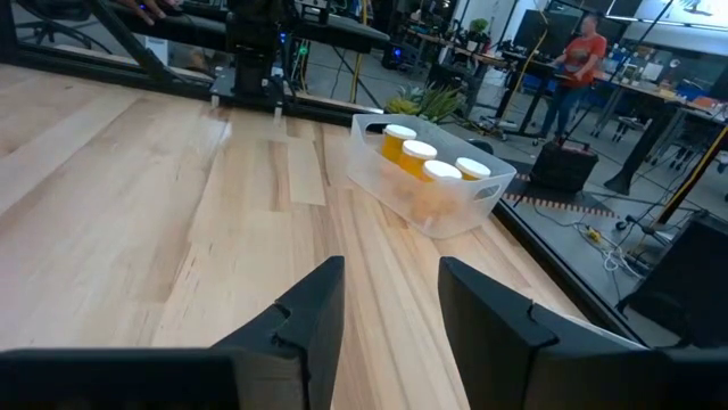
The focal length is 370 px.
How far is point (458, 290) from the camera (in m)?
0.090
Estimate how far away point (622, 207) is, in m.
3.583
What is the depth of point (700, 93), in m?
3.609
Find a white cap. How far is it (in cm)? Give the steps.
Location: (473, 169)
Opposite edges: (456, 161), (489, 174)
Size in pixels = √((489 - 456)² + (174 - 161)²) = 35 px
Real size ≈ 4.4 cm
Distance = focal length × real size / size in pixels = 370 × 4.4 / 35 = 46.5 cm
